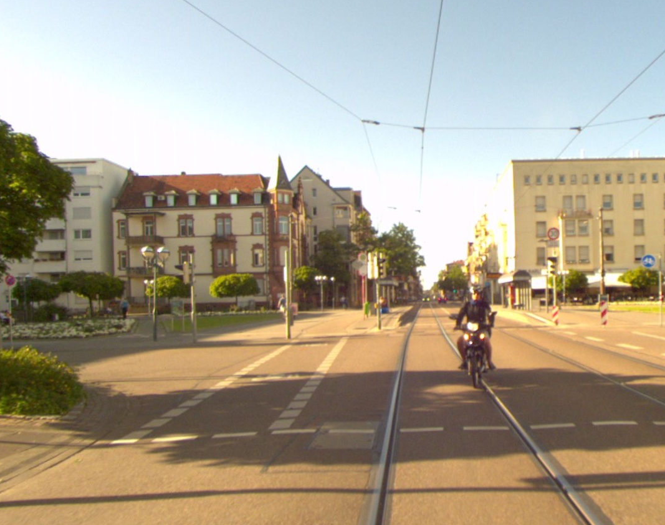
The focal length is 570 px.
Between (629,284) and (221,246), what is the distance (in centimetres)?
5247

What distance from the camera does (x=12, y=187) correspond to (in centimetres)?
1096

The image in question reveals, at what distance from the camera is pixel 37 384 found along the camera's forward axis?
9.30 meters

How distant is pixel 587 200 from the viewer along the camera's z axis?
68.5 m

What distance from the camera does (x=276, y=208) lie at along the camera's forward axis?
75788mm

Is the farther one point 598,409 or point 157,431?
point 157,431

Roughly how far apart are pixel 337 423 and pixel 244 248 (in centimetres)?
6979

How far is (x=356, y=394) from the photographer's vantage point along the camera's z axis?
381 inches

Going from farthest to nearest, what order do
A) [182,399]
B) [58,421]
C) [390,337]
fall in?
1. [390,337]
2. [182,399]
3. [58,421]

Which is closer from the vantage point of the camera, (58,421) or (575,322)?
(58,421)

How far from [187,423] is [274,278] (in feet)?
221

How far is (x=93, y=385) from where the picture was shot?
516 inches

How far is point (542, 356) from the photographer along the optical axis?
1360 centimetres

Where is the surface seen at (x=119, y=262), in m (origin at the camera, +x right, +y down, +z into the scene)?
(-26.53, 0.31, 79.20)

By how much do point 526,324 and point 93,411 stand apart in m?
22.2

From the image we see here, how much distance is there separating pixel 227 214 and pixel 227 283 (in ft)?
41.7

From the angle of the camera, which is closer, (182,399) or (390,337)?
(182,399)

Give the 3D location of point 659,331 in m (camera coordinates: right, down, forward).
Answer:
(12.69, 2.62, 20.03)

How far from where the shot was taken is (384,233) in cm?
7419

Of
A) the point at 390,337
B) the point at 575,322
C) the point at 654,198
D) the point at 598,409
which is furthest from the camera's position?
the point at 654,198

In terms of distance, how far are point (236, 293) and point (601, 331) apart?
52.5 metres

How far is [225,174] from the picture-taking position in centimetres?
8180

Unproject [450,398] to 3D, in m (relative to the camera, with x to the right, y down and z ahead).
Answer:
(1.91, 2.16, 8.67)
